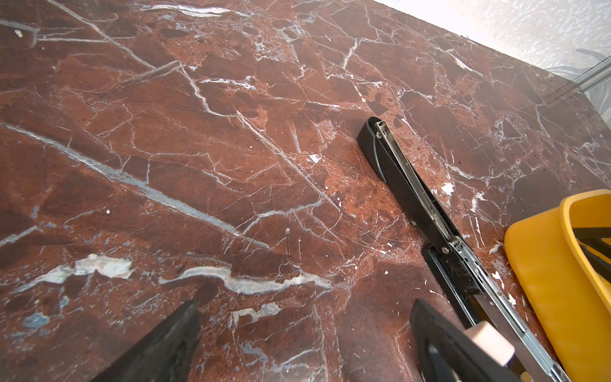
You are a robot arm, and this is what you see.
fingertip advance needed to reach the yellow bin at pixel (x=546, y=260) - 9.6cm
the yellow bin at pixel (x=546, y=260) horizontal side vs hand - right
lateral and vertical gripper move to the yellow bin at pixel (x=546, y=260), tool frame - 24.2cm to the right and 6.6cm down
